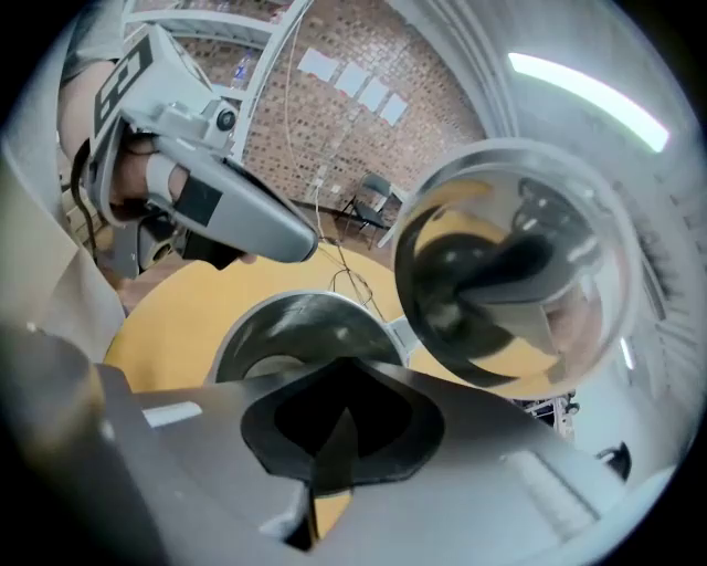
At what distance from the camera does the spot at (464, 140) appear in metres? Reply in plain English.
In this image, the depth of the spot at (464, 140) is roughly 1.77 m.
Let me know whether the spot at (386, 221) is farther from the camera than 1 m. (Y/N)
Y.
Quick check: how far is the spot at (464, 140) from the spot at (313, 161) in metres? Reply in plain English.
A straight line from the spot at (464, 140) to the spot at (313, 161) would be 2.24 m long.
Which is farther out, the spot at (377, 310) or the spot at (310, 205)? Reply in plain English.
Checking the spot at (377, 310) against the spot at (310, 205), the farther from the camera turns out to be the spot at (310, 205).
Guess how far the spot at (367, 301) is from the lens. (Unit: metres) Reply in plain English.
The camera's distance to the spot at (367, 301) comes out to 0.47 m.
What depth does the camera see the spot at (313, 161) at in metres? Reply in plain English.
The z-distance from the camera to the spot at (313, 161) is 1.61 m.
